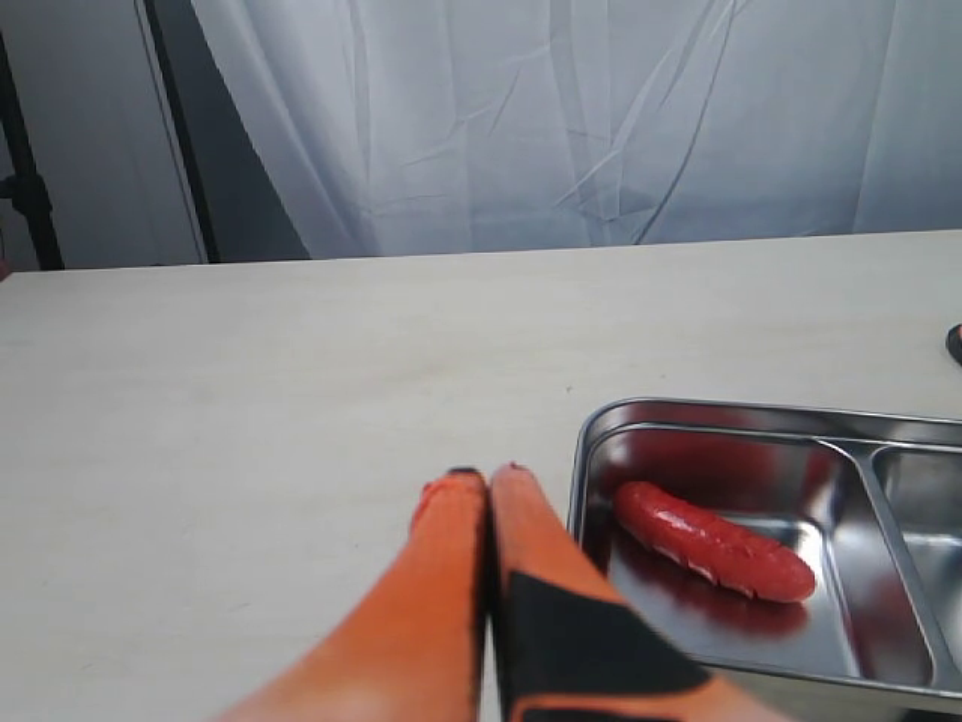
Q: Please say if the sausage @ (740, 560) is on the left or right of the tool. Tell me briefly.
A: Measured against the claw, the sausage @ (740, 560) lies right.
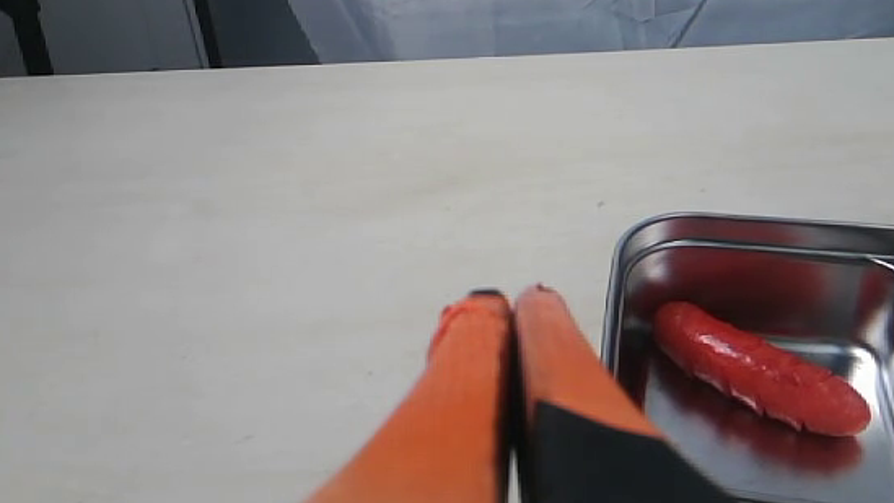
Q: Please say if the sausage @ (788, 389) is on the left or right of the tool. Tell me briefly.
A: Measured against the claw, the sausage @ (788, 389) lies right.
